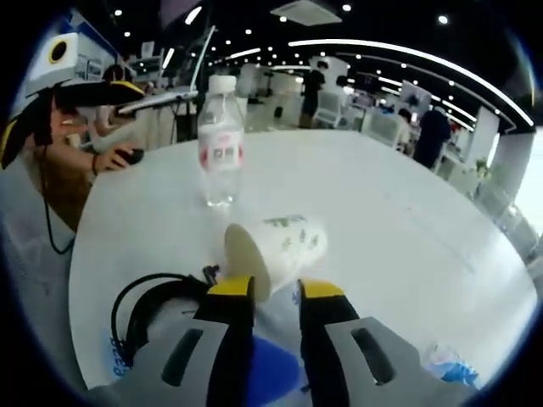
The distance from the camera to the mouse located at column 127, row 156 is 32.0 cm.
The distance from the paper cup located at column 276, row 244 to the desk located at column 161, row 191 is 24.5 cm.
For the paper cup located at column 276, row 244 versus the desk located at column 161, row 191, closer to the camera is the paper cup.
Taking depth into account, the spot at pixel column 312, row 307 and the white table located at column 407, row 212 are 34.7 cm apart.
